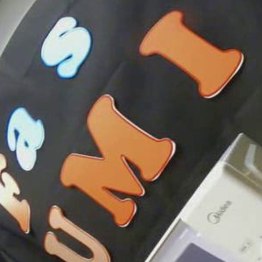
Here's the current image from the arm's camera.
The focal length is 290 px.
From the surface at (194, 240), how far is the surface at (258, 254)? 8.8 centimeters.
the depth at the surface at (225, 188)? 26.5 centimeters.
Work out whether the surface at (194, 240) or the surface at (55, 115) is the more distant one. The surface at (55, 115).
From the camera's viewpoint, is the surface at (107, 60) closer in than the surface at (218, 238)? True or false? False.
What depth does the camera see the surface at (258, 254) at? 25.4 centimeters.
